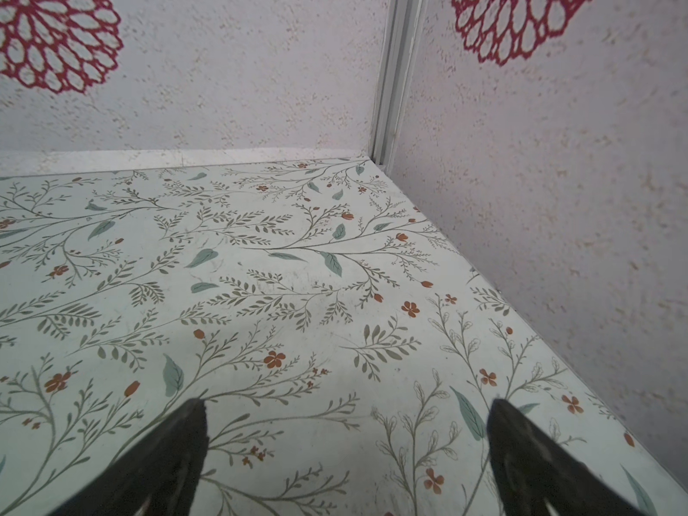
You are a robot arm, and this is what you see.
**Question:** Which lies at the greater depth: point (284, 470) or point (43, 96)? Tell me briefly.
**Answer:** That would be point (43, 96).

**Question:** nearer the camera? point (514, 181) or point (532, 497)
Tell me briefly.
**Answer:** Point (532, 497).

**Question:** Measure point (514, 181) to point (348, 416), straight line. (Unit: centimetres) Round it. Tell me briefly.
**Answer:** Somewhere around 29 cm.

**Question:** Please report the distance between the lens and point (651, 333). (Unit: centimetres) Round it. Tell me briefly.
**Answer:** I'd say 23 cm.

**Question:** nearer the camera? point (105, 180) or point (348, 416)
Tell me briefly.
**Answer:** Point (348, 416), it seems.

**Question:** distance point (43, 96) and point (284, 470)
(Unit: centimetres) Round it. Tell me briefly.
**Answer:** Approximately 50 cm.

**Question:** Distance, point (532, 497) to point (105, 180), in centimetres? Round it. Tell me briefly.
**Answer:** ~49 cm

